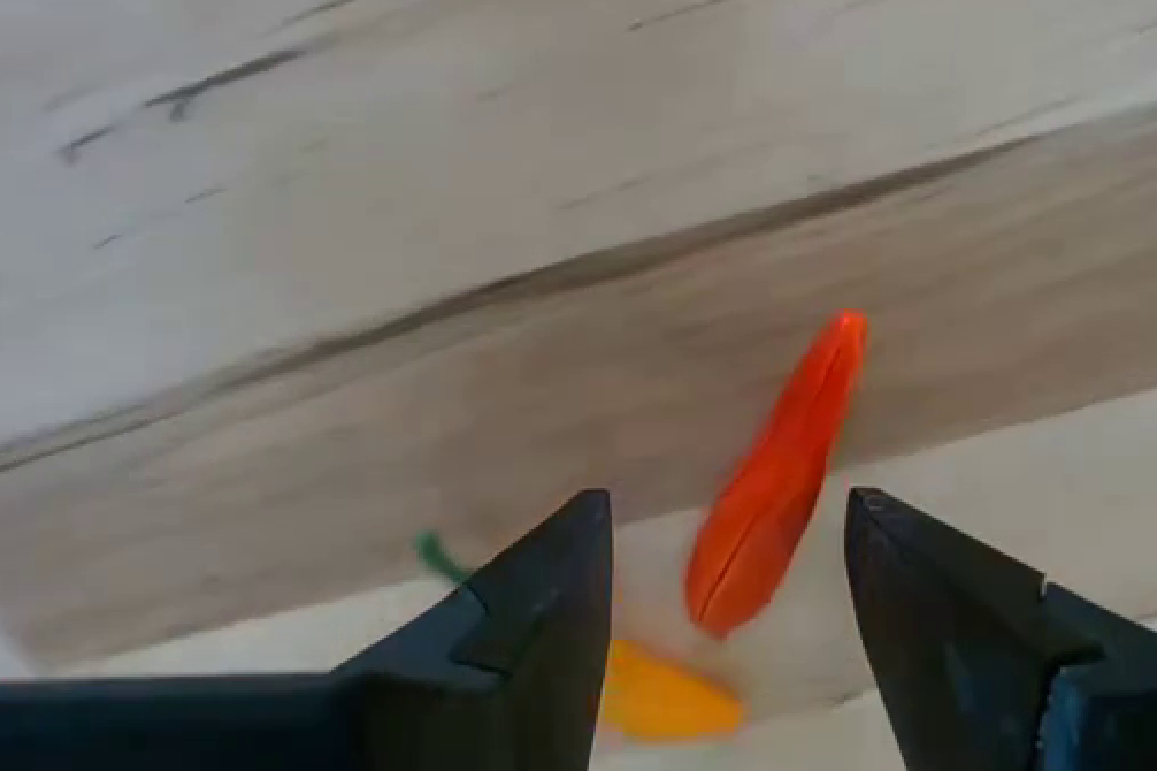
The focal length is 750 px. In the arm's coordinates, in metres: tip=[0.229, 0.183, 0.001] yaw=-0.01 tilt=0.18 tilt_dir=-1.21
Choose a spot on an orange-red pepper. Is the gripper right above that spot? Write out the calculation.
Orange-red pepper: at (780, 466)
Spot straight below the gripper: (746, 508)
Error right in the image ~ 0.005 m
Error up in the image ~ 0.007 m
Image right, in the arm's axes = (cos(yaw), sin(yaw)) = (cos(-0.01), sin(-0.01)) = (1.000, -0.010)
Image up, in the arm's axes = (-sin(yaw), cos(yaw)) = (0.010, 1.000)
Move = error right * image right + error up * image up = 0.005 * (1.000, -0.010) + 0.007 * (0.010, 1.000) = (0.005, 0.007) m
New position = tip + move = (0.229, 0.183) + (0.005, 0.007) = (0.234, 0.190) m
Length of the move = sqrt(0.005**2 + 0.007**2) = 0.009 m
Lined up (within 0.02 m)? 0.009 < 0.02, so yes
